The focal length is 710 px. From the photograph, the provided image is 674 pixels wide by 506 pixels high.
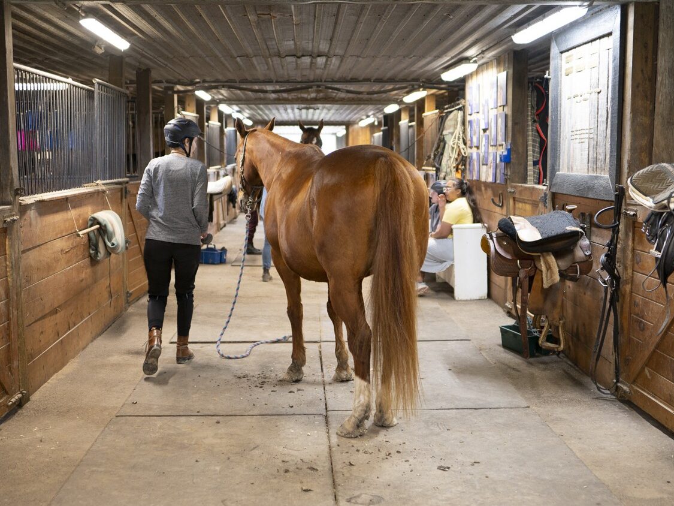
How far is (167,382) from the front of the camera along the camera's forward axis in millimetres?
4499

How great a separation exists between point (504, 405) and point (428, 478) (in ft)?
3.71

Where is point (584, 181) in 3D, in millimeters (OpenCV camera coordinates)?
(1593, -462, 4638)

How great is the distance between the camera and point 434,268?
24.9 feet

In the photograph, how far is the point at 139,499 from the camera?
9.41 feet

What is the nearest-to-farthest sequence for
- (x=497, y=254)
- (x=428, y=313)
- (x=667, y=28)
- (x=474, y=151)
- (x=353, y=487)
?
1. (x=353, y=487)
2. (x=667, y=28)
3. (x=497, y=254)
4. (x=428, y=313)
5. (x=474, y=151)

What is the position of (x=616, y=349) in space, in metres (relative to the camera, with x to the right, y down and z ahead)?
(1.62, 0.56, 4.18)

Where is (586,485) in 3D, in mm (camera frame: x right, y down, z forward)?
(1055, 985, 3042)

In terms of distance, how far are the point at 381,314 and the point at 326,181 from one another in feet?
2.46

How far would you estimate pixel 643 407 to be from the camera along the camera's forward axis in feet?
12.9

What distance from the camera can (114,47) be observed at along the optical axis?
6.69 meters

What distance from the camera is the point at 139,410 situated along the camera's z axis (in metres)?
3.96

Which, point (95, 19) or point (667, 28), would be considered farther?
point (95, 19)

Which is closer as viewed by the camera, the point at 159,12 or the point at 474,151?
the point at 159,12

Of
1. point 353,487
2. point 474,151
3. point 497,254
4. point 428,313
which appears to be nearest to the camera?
point 353,487

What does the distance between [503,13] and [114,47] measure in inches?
143

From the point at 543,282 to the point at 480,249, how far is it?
277 centimetres

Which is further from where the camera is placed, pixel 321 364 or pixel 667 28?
pixel 321 364

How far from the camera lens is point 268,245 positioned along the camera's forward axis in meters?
8.46

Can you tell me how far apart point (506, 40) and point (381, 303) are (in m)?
3.90

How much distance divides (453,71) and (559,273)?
3.86 metres

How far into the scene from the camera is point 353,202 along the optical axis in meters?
3.50

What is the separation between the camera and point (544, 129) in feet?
23.0
